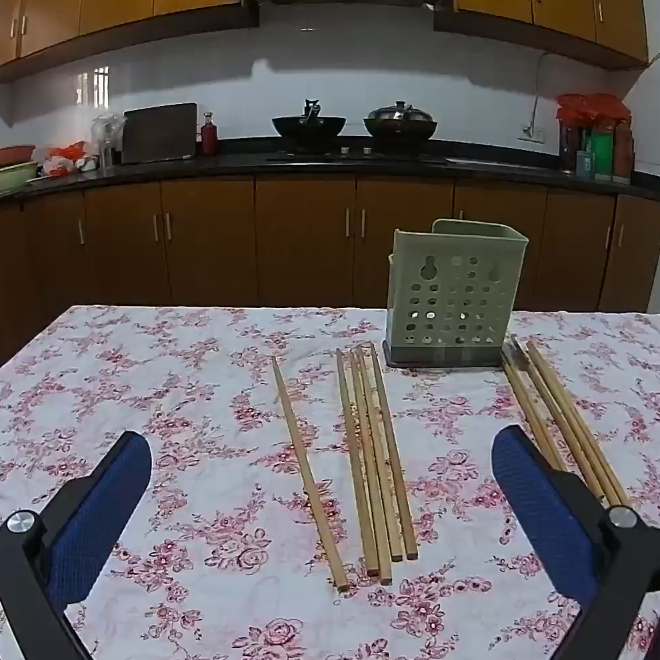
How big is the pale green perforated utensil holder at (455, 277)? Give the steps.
True span ≈ 15.8 cm
Edges: (450, 366), (461, 220)
Apparent span = √((461 − 450)² + (366 − 220)²) = 146 px
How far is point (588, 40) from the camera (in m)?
1.324
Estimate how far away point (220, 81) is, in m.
1.815
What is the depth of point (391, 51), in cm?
174.2
